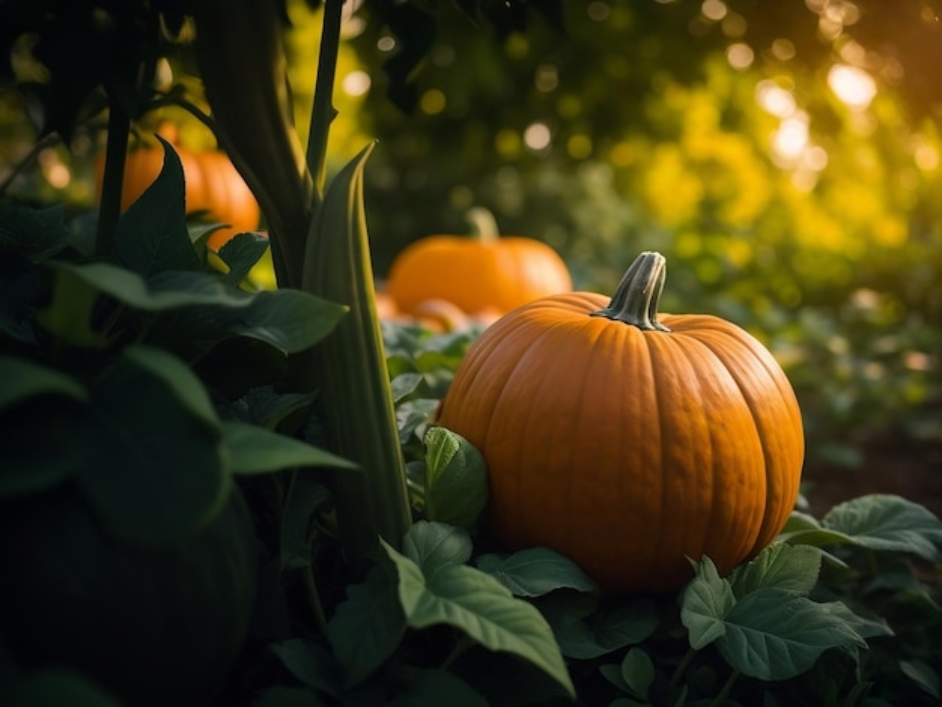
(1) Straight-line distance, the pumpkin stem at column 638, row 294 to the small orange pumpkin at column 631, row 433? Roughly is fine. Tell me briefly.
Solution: Close to 125 mm.
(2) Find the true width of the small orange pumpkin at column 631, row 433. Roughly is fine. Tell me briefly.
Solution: About 249 mm, judging by the image.
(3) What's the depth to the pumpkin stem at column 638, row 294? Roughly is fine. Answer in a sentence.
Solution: Its depth is about 1008 mm.
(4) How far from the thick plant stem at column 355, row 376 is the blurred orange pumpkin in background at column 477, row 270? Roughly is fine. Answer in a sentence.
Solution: It's about 1126 mm.
